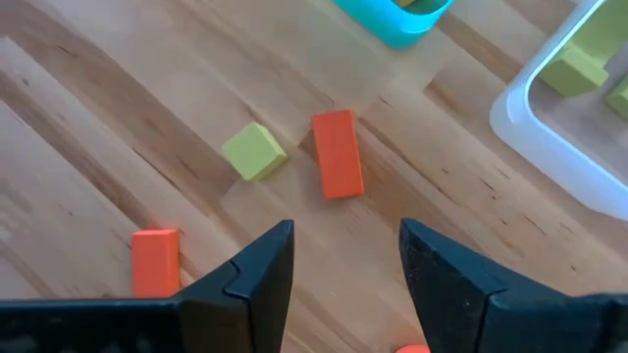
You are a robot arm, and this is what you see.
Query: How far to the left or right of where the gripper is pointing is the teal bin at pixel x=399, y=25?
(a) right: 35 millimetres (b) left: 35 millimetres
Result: a
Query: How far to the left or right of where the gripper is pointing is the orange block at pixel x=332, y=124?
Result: left: 3 millimetres
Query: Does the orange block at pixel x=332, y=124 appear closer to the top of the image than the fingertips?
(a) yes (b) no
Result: a
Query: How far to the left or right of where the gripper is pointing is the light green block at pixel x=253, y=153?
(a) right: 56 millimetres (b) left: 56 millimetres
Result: b
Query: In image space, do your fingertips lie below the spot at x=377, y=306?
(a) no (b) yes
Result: a
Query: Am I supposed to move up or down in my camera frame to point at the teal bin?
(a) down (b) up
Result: b
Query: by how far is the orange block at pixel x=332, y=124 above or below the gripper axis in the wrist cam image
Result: up: 12 millimetres
